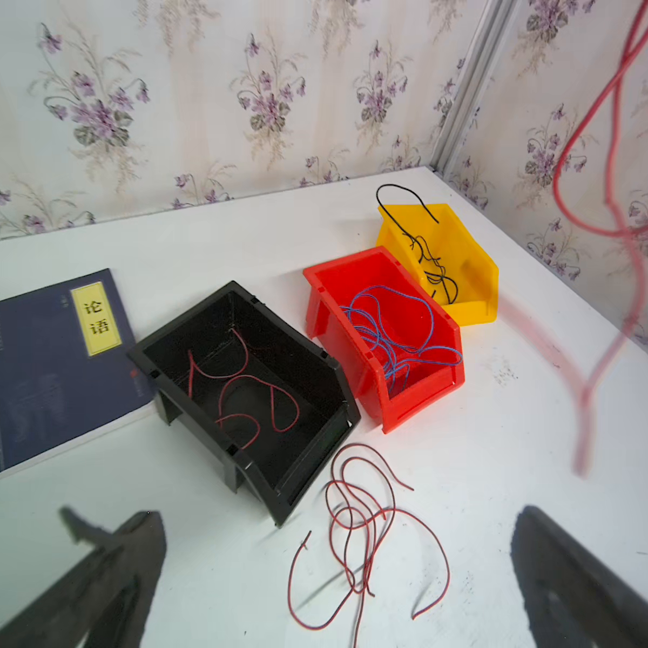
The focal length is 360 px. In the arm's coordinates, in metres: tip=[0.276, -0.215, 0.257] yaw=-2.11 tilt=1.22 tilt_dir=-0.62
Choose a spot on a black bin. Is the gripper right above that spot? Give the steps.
Black bin: pixel (278, 345)
Where the gripper would land: (271, 621)
Gap right in the picture: about -0.022 m
Gap up in the picture: about 0.202 m
Picture right, in the arm's axes = (cos(yaw), sin(yaw)) = (cos(-2.11), sin(-2.11)) = (-0.513, -0.858)
Picture up, in the arm's axes = (-sin(yaw), cos(yaw)) = (0.858, -0.513)
Move = gap right * picture right + gap up * picture up = -0.022 * (-0.513, -0.858) + 0.202 * (0.858, -0.513) = (0.185, -0.085) m
Goal = tip + move = (0.276, -0.215) + (0.185, -0.085) = (0.461, -0.300) m
Distance to move = sqrt(0.185^2 + (-0.085)^2) = 0.204 m
Lined up (within 0.02 m)? 0.204 >= 0.02, so no
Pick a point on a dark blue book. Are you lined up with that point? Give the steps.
Dark blue book: pixel (66, 387)
Where the gripper would land: (271, 621)
Gap right in the picture: about -0.212 m
Gap up in the picture: about 0.159 m
Picture right, in the arm's axes = (cos(yaw), sin(yaw)) = (cos(-2.11), sin(-2.11)) = (-0.513, -0.858)
Picture up, in the arm's axes = (-sin(yaw), cos(yaw)) = (0.858, -0.513)
Move = gap right * picture right + gap up * picture up = -0.212 * (-0.513, -0.858) + 0.159 * (0.858, -0.513) = (0.245, 0.100) m
Goal = tip + move = (0.276, -0.215) + (0.245, 0.100) = (0.521, -0.115) m
Distance to move = sqrt(0.245^2 + 0.100^2) = 0.265 m
Lined up (within 0.02 m)? 0.265 >= 0.02, so no
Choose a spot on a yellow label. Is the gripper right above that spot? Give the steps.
Yellow label: pixel (102, 338)
Where the gripper would land: (271, 621)
Gap right in the picture: about -0.202 m
Gap up in the picture: about 0.215 m
Picture right, in the arm's axes = (cos(yaw), sin(yaw)) = (cos(-2.11), sin(-2.11)) = (-0.513, -0.858)
Picture up, in the arm's axes = (-sin(yaw), cos(yaw)) = (0.858, -0.513)
Move = gap right * picture right + gap up * picture up = -0.202 * (-0.513, -0.858) + 0.215 * (0.858, -0.513) = (0.288, 0.063) m
Goal = tip + move = (0.276, -0.215) + (0.288, 0.063) = (0.564, -0.152) m
Distance to move = sqrt(0.288^2 + 0.063^2) = 0.295 m
Lined up (within 0.02 m)? 0.295 >= 0.02, so no
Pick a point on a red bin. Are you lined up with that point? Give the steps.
Red bin: pixel (340, 277)
Where the gripper would land: (271, 621)
Gap right in the picture: about 0.041 m
Gap up in the picture: about 0.302 m
Picture right, in the arm's axes = (cos(yaw), sin(yaw)) = (cos(-2.11), sin(-2.11)) = (-0.513, -0.858)
Picture up, in the arm's axes = (-sin(yaw), cos(yaw)) = (0.858, -0.513)
Move = gap right * picture right + gap up * picture up = 0.041 * (-0.513, -0.858) + 0.302 * (0.858, -0.513) = (0.238, -0.190) m
Goal = tip + move = (0.276, -0.215) + (0.238, -0.190) = (0.514, -0.405) m
Distance to move = sqrt(0.238^2 + (-0.190)^2) = 0.305 m
Lined up (within 0.02 m)? 0.305 >= 0.02, so no
